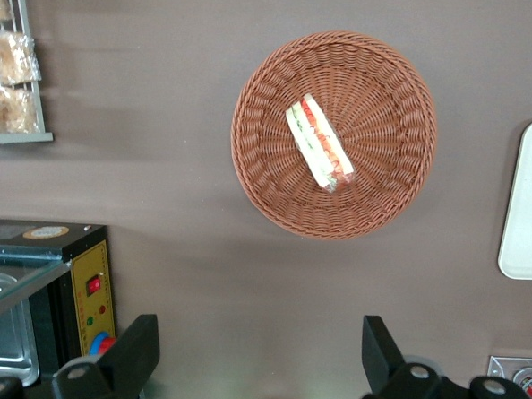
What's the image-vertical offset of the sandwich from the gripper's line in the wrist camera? up: 8.6 centimeters
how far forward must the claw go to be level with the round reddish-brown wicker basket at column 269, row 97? 38.6 centimeters
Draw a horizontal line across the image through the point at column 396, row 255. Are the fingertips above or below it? below
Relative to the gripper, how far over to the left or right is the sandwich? right: 5.2 centimeters
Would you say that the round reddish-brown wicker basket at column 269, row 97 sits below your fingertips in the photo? no
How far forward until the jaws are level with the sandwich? 31.1 centimeters
